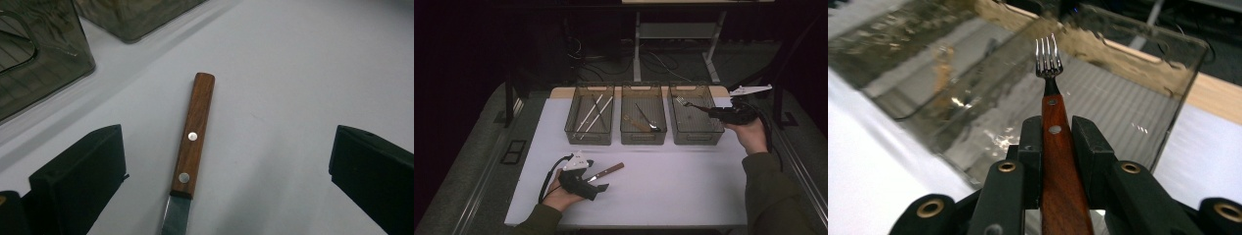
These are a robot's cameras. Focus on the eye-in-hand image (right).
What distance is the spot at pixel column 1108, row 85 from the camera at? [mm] I'd say 301 millimetres.
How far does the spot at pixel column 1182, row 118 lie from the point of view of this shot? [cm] I'd estimate 25.8 centimetres.
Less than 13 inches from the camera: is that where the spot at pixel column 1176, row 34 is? yes
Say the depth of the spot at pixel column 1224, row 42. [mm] Estimated at 1341 millimetres.
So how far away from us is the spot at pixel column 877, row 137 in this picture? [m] 0.268 metres, roughly.
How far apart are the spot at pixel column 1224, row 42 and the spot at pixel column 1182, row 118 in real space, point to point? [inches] Around 61.7 inches, point to point.
